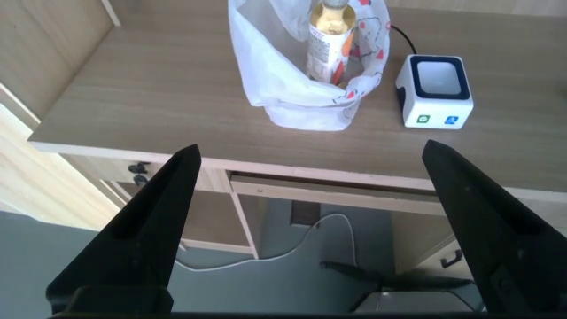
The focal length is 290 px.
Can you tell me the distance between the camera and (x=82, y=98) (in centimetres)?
53.1

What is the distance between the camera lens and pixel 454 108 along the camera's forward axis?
1.481 feet

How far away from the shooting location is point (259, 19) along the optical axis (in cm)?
52.1

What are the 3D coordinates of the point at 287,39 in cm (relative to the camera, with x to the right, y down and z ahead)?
(1.3, -24.6, 56.1)

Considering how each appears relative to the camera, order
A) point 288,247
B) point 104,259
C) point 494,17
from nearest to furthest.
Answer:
point 104,259, point 494,17, point 288,247

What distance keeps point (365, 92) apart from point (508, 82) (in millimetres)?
328

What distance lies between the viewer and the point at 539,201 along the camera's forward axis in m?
0.458

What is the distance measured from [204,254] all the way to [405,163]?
86.1 cm

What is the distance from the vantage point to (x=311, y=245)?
1101 mm

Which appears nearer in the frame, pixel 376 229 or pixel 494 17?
pixel 494 17

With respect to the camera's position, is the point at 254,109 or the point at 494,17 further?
the point at 494,17

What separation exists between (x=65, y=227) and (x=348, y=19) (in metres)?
1.312

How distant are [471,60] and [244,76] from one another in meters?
0.472

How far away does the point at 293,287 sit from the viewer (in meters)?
1.022

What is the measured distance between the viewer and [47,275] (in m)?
1.086

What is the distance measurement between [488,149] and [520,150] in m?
0.051

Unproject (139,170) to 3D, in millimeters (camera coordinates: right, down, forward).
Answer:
(-246, 5, 514)

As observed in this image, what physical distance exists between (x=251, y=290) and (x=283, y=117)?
76.3cm

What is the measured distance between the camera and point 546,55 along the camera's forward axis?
59.8 cm

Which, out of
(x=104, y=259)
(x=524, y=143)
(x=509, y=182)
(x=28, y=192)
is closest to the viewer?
(x=104, y=259)

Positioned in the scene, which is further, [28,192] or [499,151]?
[28,192]

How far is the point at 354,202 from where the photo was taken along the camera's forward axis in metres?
0.569

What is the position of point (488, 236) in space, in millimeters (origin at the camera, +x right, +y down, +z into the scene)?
(61, 20, 86)
